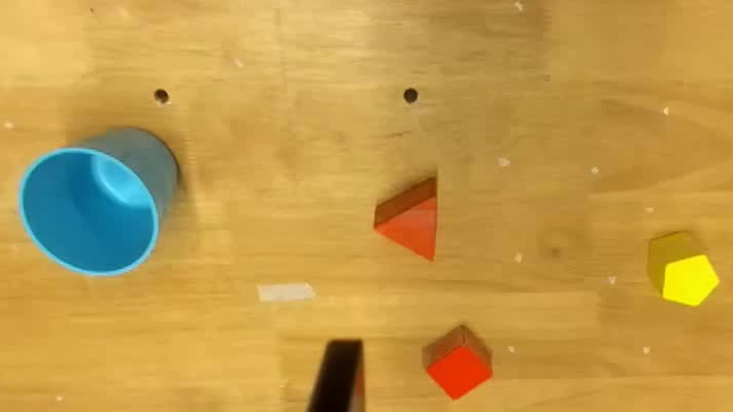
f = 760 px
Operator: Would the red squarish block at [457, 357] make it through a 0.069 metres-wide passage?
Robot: Yes
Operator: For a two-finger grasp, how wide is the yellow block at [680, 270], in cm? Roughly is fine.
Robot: 4
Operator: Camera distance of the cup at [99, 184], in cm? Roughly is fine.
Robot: 53
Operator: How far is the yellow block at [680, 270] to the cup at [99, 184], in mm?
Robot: 413
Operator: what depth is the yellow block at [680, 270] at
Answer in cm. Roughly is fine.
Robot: 54
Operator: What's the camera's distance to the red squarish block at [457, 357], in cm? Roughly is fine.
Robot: 58
